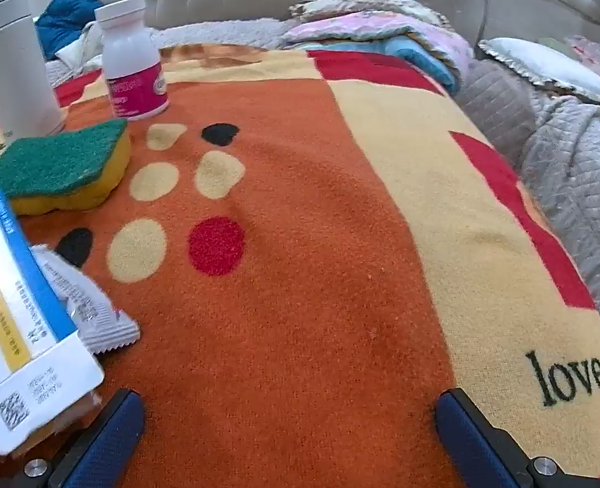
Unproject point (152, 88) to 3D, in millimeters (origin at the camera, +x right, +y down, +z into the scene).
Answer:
(-116, -131, 240)

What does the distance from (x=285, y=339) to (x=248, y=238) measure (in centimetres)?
5.2

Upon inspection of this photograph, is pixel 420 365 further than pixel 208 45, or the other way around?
pixel 208 45

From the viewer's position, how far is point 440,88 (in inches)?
13.16

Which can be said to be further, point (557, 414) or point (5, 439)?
point (557, 414)

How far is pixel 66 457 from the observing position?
58mm

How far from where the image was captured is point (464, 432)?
0.258 feet

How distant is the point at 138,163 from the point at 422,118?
213 millimetres

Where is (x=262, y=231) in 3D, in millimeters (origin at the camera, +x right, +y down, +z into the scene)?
(-17, -6, 153)

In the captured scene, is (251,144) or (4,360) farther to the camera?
(251,144)

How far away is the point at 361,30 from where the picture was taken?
0.728 metres

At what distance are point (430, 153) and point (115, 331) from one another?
8.13 inches

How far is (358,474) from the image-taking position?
0.277ft

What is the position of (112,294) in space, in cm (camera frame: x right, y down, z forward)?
(-8.1, 2.0, 13.0)

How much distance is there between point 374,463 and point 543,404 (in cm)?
7.5

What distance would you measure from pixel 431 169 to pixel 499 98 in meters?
0.874

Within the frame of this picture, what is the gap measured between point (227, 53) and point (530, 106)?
94.9cm

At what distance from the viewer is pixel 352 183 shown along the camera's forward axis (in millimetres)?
176

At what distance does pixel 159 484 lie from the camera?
80 mm

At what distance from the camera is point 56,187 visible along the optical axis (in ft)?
0.487

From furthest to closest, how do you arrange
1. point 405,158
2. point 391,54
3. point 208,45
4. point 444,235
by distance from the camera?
point 391,54 → point 208,45 → point 405,158 → point 444,235

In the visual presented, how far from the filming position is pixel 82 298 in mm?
111

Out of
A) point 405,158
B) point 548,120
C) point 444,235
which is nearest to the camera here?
point 444,235
